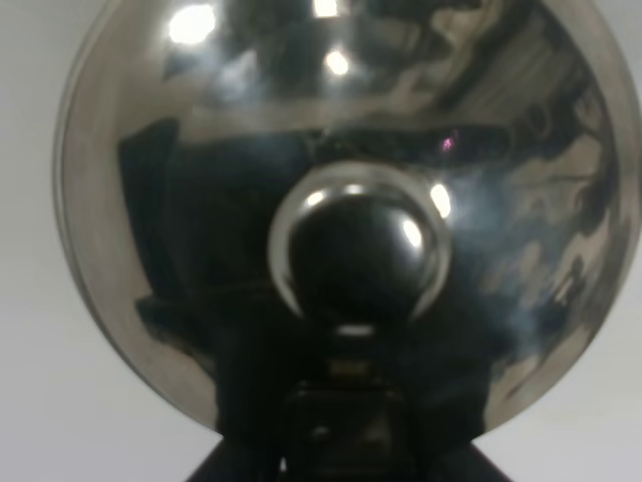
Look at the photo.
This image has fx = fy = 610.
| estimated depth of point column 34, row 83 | 263 millimetres |
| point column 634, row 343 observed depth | 251 millimetres |
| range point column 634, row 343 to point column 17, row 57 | 283 millimetres |
